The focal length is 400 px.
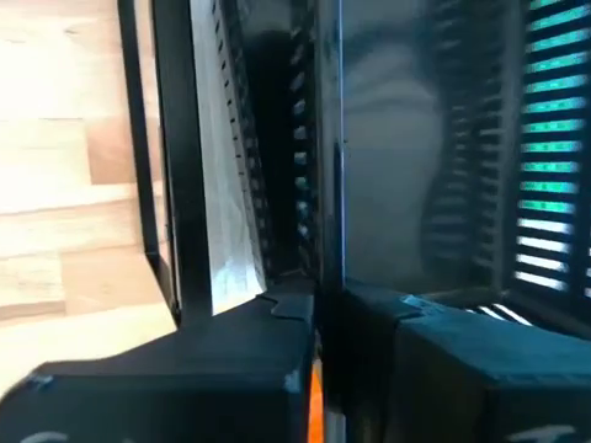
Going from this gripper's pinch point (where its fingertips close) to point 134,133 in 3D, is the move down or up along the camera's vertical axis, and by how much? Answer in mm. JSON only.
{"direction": "up", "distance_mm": 85}

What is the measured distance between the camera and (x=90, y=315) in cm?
29.2

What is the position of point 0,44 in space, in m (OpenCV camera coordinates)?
(-0.189, -0.113, 0.246)

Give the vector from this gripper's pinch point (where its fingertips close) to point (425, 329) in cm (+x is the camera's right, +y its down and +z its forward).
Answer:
(1.4, -0.5, -5.1)

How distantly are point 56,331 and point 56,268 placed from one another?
47mm

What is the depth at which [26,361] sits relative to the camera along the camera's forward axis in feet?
0.90

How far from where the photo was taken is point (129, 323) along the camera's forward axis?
0.999 ft

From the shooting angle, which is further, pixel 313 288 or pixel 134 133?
pixel 134 133

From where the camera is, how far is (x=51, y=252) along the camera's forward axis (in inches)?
10.84

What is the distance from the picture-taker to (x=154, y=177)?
29.7cm

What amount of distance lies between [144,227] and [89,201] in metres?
0.04

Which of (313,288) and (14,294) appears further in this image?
(14,294)

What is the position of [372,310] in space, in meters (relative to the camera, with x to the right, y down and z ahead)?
(0.014, 0.016, 0.072)

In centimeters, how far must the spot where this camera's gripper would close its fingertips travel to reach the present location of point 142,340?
24.9

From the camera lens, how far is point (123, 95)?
284 millimetres

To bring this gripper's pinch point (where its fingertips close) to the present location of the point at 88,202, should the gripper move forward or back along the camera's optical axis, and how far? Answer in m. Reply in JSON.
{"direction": "forward", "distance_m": 0.172}

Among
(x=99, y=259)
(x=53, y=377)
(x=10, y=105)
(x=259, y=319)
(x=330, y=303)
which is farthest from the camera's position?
(x=99, y=259)

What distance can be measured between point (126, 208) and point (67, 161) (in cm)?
5.1

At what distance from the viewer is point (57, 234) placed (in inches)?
10.85

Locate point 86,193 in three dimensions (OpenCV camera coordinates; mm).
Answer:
(-151, -20, 280)

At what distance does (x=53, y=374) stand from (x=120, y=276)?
0.947 ft

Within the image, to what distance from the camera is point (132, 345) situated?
0.31 metres

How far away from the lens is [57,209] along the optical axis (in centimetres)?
27.3

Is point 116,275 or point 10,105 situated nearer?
point 10,105

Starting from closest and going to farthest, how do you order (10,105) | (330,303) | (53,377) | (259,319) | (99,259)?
(53,377) < (259,319) < (330,303) < (10,105) < (99,259)

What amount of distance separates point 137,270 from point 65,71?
14.9cm

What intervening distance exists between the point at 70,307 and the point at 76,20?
0.20 m
